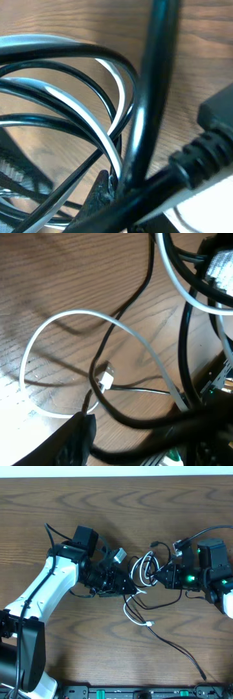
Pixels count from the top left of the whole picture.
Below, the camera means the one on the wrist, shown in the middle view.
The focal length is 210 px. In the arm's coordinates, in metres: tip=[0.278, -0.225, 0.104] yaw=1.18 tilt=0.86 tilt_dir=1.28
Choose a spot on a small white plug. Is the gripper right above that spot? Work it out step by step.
Small white plug: at (105, 381)
Spot straight below the gripper: (25, 356)
Error right in the picture ≈ 0.078 m
Error up in the picture ≈ -0.055 m
Picture right, in the arm's axes = (cos(yaw), sin(yaw)) = (cos(1.18), sin(1.18)) = (0.381, 0.925)
Picture up, in the arm's axes = (-sin(yaw), cos(yaw)) = (-0.925, 0.381)
Move = error right * picture right + error up * picture up = 0.078 * (0.381, 0.925) + (-0.055) * (-0.925, 0.381) = (0.081, 0.051) m
Target = tip + move = (0.278, -0.225) + (0.081, 0.051) = (0.359, -0.174) m
Distance to move = sqrt(0.081^2 + 0.051^2) = 0.096 m
Lined up (within 0.02 m)? 0.096 >= 0.02, so no
